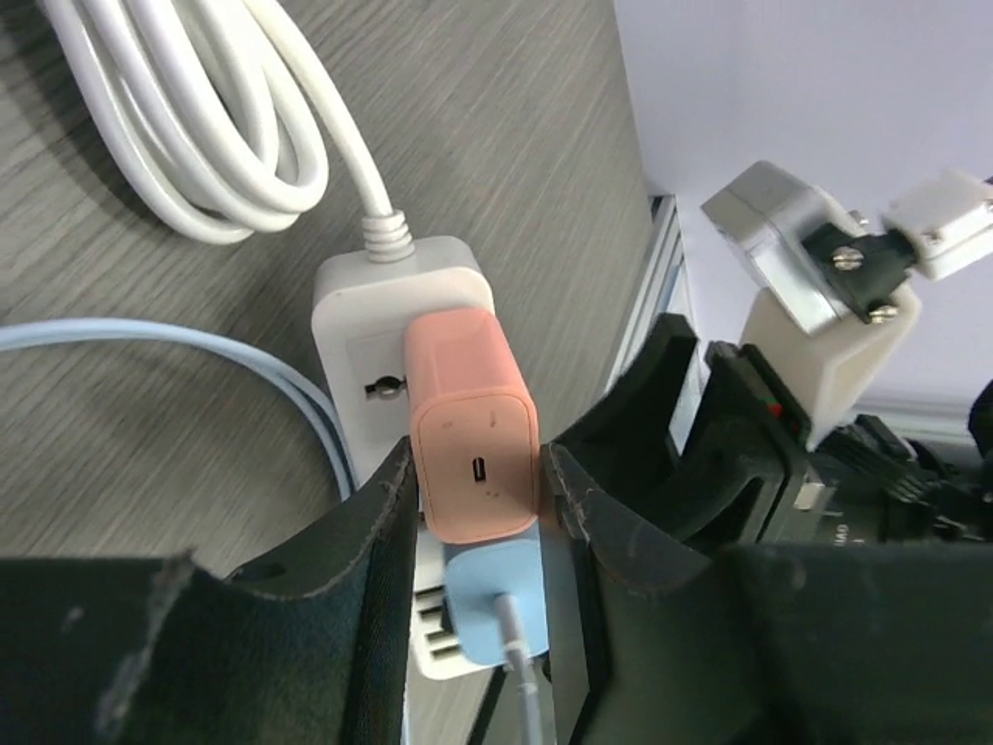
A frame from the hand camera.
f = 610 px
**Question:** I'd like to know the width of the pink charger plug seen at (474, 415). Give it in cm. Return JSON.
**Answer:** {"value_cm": 2.7}

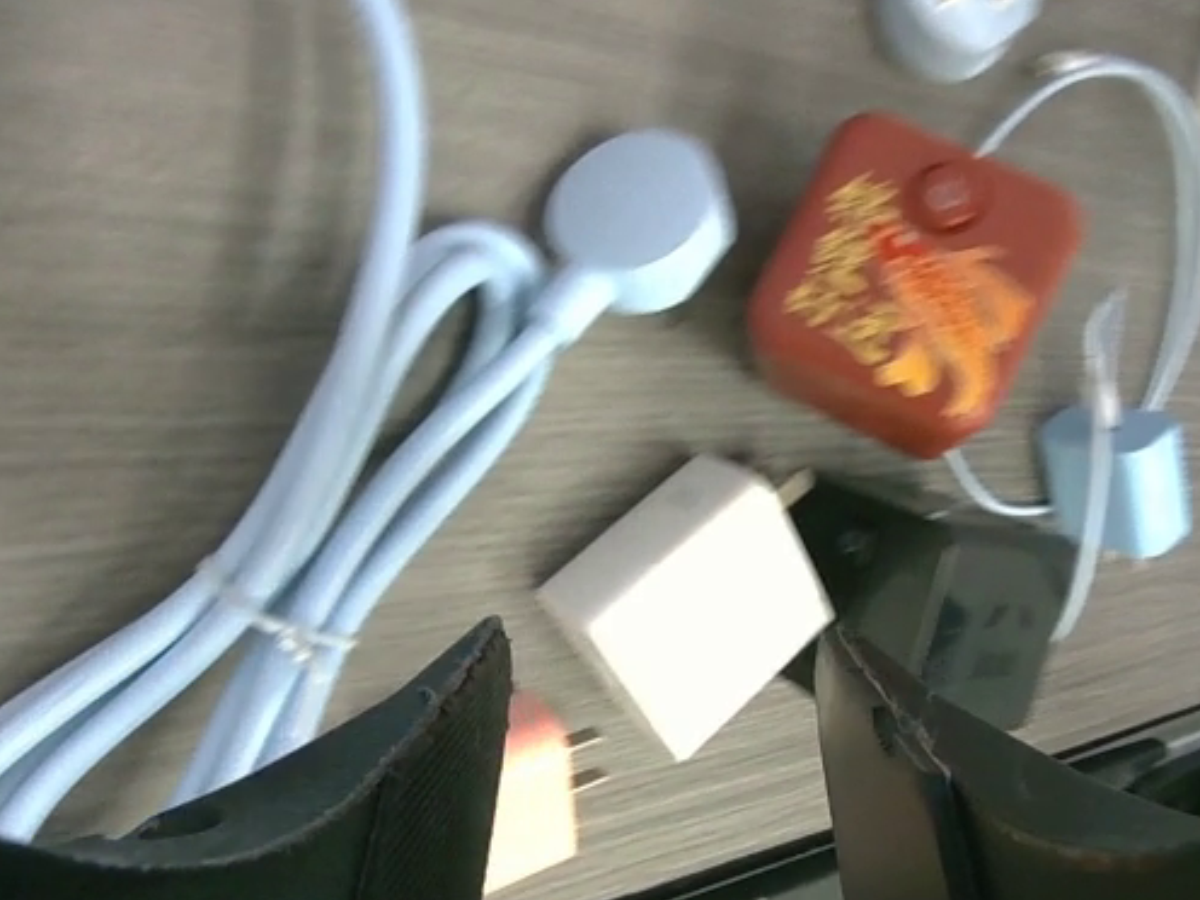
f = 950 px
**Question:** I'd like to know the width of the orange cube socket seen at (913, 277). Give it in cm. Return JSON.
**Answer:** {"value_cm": 5.5}

